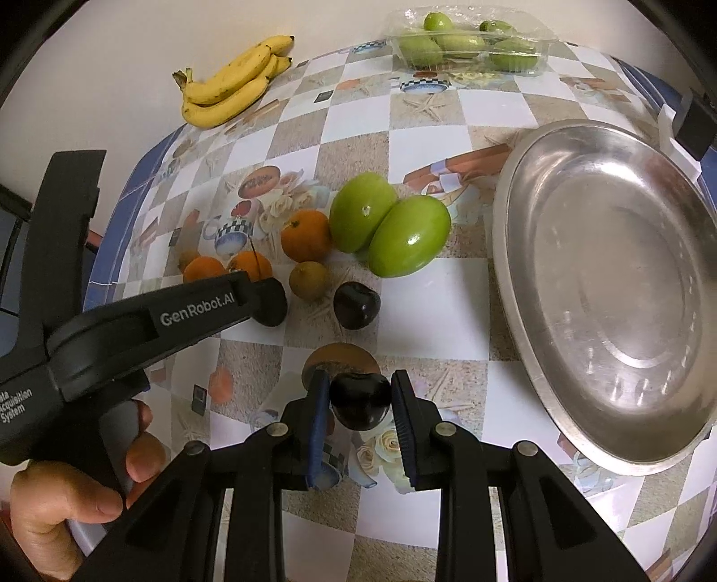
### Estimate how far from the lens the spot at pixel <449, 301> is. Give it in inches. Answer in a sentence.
The z-distance from the camera to the spot at pixel <449, 301> is 6.2 inches.

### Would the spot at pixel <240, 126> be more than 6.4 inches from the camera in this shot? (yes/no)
Yes.

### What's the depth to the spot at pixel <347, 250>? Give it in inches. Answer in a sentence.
The distance between the camera and the spot at pixel <347, 250> comes out to 6.7 inches.

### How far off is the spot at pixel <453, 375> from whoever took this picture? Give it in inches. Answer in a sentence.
The spot at pixel <453, 375> lies at roughly 5.7 inches from the camera.

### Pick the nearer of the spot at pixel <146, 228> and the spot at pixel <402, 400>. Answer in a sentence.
Between the spot at pixel <146, 228> and the spot at pixel <402, 400>, the lens is nearest to the spot at pixel <402, 400>.

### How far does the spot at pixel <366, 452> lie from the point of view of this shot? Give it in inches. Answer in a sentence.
Judging by eye, the spot at pixel <366, 452> is 5.8 inches from the camera.

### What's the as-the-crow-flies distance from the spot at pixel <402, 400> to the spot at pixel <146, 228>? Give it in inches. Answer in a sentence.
distance from the spot at pixel <402, 400> to the spot at pixel <146, 228> is roughly 17.7 inches

